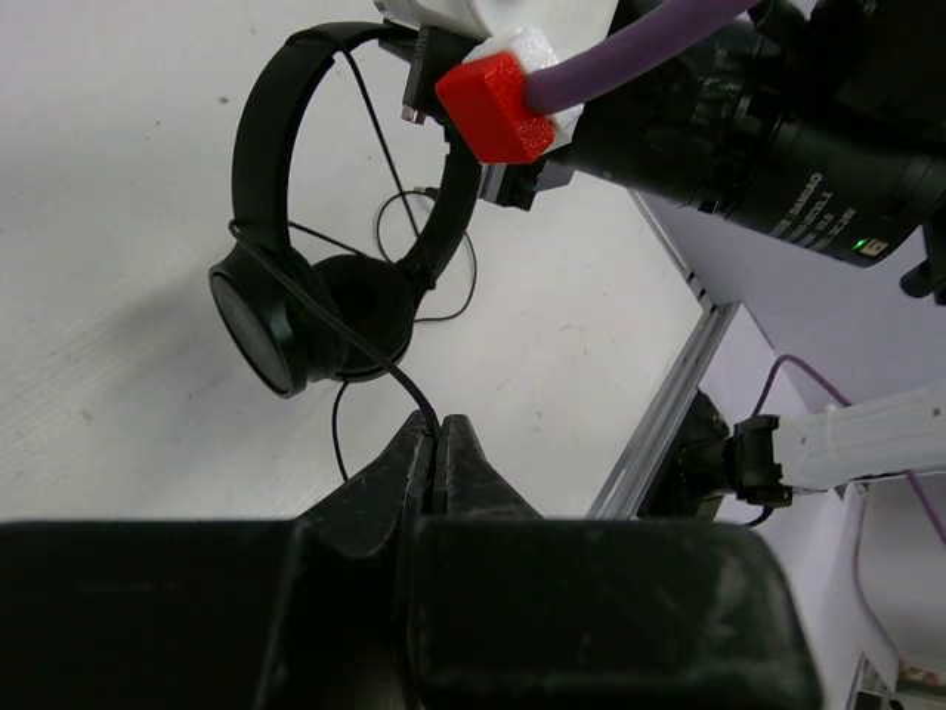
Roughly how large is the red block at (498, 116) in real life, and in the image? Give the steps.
Physical size ~ 2.1 cm
Edge pixels: (469, 62), (524, 163)
Size in the image = sqrt((524 - 469)**2 + (163 - 62)**2) = 115 px
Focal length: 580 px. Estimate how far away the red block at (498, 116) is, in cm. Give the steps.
Depth = focal length * physical size / size in the image = 580 * 2.1 / 115 = 10.6 cm
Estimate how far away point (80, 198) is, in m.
0.368
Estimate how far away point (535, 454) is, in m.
0.549
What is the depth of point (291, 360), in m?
0.251
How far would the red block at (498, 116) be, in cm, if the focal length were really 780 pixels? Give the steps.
Depth = focal length * physical size / size in the image = 780 * 2.1 / 115 = 14.2 cm
